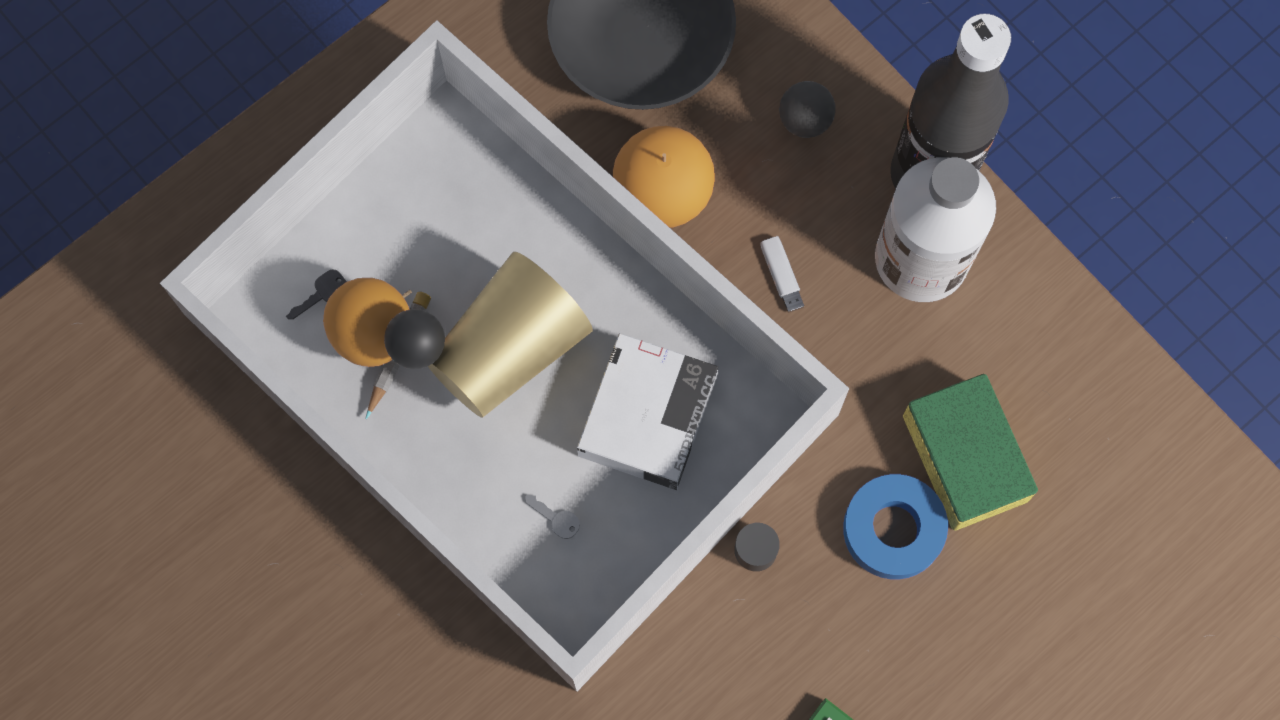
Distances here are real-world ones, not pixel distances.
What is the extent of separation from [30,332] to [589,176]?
1.337ft

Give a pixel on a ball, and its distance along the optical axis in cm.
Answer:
(414, 339), 131.3 cm

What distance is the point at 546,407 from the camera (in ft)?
4.57

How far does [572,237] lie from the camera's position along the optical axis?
1424 mm

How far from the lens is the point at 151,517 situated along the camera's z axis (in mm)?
1375

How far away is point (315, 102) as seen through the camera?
1.45 meters

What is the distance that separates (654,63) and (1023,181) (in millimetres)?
861

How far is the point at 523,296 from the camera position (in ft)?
4.38

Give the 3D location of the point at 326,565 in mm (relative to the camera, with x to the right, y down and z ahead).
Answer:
(-212, 139, 1366)

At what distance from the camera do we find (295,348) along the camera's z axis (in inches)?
55.23

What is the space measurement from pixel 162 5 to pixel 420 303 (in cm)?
101.6

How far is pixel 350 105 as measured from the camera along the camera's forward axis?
1.37m

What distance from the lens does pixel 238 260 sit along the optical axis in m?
1.39

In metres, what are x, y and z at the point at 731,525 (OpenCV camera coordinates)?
(0.062, 0.111, 1.359)

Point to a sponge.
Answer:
[969, 451]

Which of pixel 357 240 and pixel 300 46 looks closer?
pixel 357 240

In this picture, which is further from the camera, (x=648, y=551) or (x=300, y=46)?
(x=300, y=46)

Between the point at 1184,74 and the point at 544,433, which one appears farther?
the point at 1184,74

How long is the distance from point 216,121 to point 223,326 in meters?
0.95
